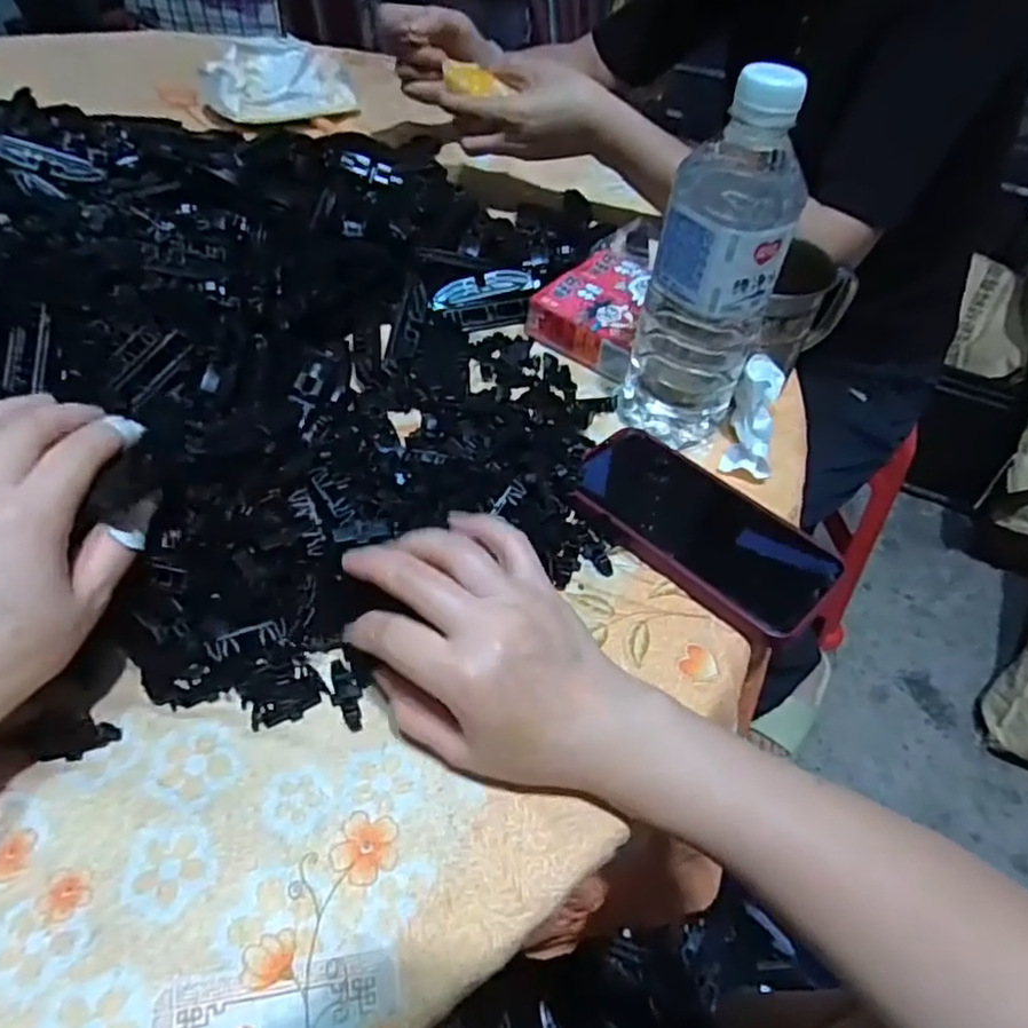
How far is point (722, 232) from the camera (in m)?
0.384
